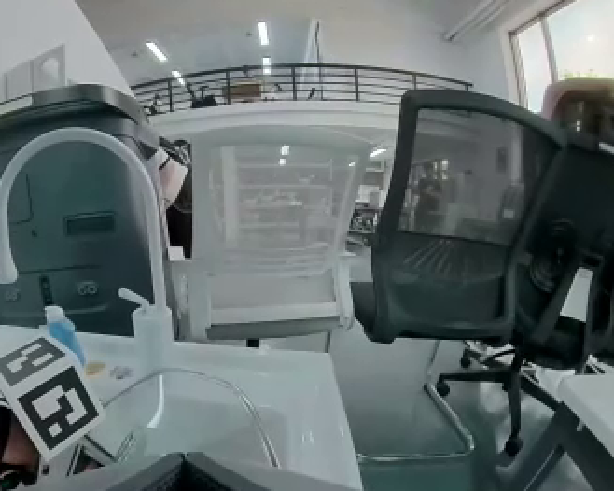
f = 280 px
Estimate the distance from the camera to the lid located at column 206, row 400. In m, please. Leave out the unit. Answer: 0.322
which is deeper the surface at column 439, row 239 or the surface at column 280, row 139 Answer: surface at column 439, row 239
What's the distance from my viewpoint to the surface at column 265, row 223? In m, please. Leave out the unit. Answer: 0.763
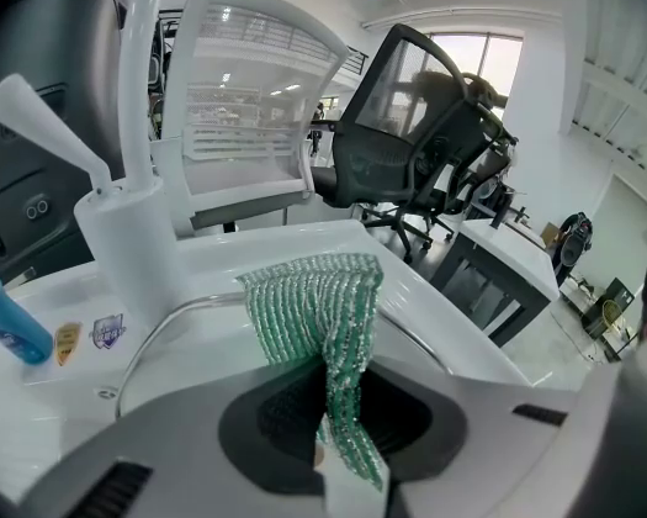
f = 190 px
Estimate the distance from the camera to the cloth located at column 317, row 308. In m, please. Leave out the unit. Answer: 0.072
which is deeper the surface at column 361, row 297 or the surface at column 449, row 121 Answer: surface at column 449, row 121
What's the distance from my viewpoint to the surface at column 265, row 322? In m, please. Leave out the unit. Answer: 0.088
